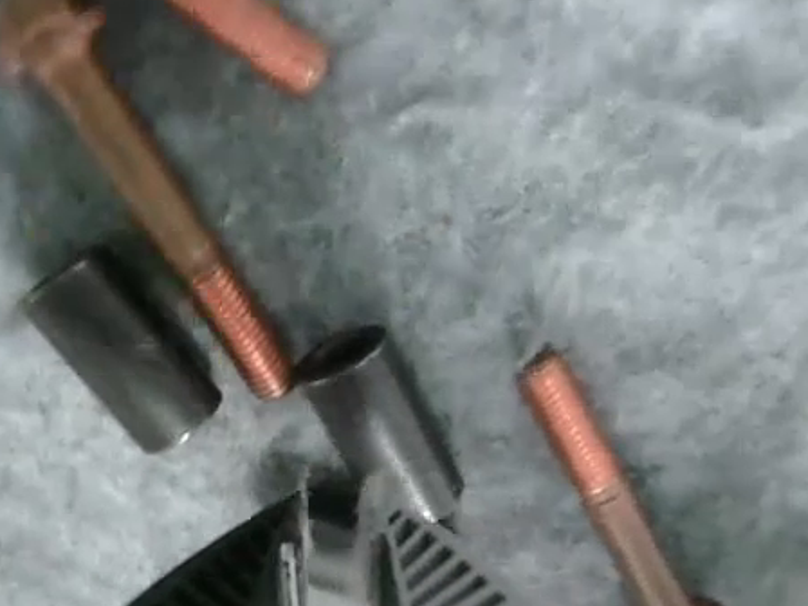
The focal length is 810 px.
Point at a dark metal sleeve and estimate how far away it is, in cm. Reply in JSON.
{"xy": [130, 354], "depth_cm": 14.1}
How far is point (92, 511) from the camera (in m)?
0.170
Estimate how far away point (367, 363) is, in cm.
13.9
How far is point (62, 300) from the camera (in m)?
0.138
